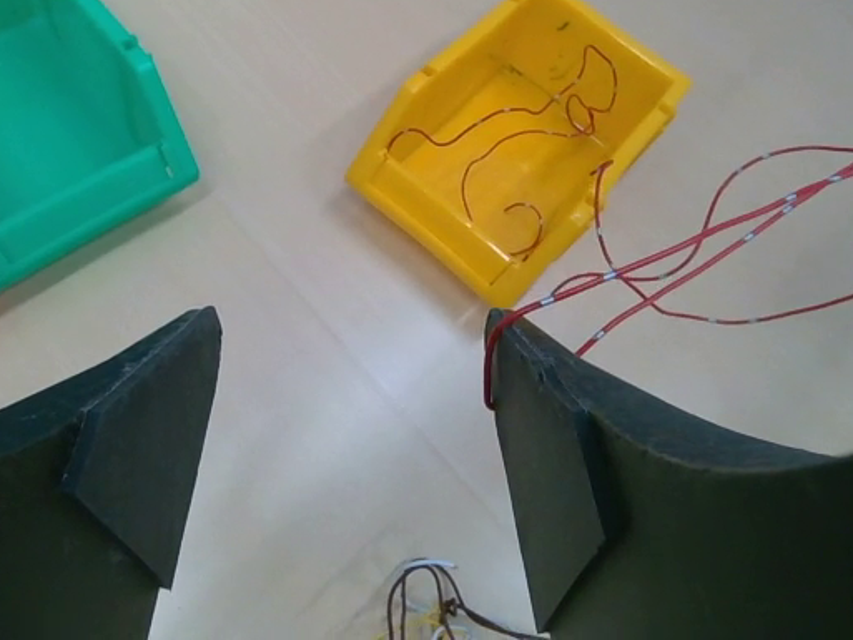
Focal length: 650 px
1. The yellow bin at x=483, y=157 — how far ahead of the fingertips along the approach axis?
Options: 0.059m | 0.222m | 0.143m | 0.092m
0.222m
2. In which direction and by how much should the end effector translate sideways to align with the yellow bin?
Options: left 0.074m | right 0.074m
right 0.074m
